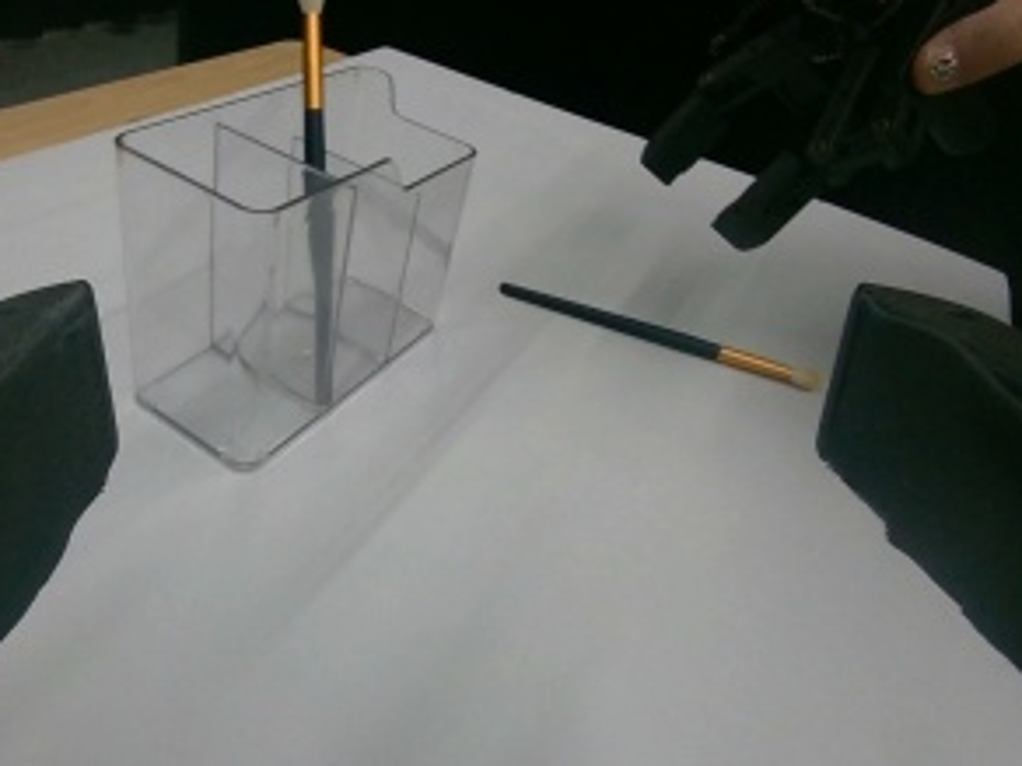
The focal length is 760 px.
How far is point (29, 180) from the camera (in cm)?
39.0
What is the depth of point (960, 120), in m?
0.32
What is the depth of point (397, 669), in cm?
21.1
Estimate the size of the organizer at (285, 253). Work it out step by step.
Actual size ≈ 12.3 cm
Opposite edges: (289, 86), (315, 417)
Size in pixels = √((315 − 289)² + (417 − 86)²) = 332 px
